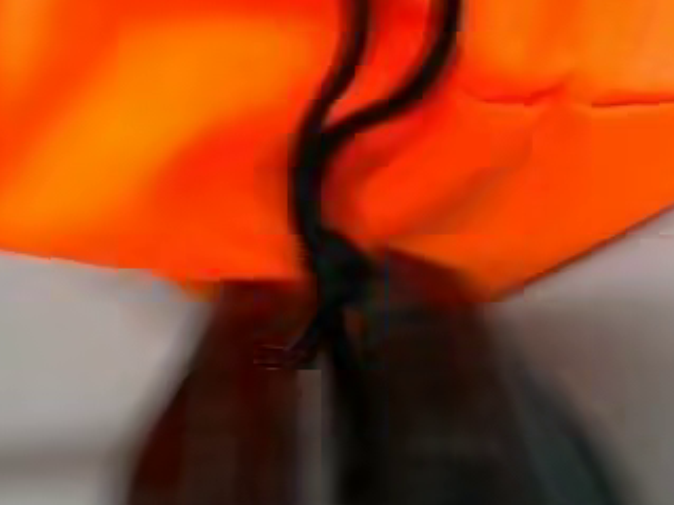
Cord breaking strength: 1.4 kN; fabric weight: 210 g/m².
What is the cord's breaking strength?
1.4 kN
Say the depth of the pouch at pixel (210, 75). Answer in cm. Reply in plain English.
Approximately 8.3 centimeters.
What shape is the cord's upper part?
A curved Y shape
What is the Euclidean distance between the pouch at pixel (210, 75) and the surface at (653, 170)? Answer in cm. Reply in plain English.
approx 6.2 centimeters
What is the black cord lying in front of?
Bright orange fabric
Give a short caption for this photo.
Orange fabric with a knotted black cord
